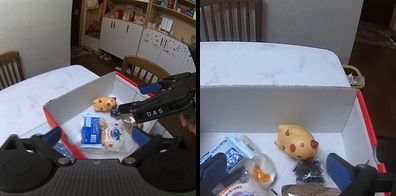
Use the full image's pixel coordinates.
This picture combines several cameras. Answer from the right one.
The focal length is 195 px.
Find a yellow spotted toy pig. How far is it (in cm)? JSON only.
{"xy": [297, 142], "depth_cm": 26.9}
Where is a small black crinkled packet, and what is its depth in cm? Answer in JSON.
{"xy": [309, 171], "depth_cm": 26.7}
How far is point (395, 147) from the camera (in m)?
0.678
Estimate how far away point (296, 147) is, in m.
0.265
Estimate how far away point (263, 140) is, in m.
0.336
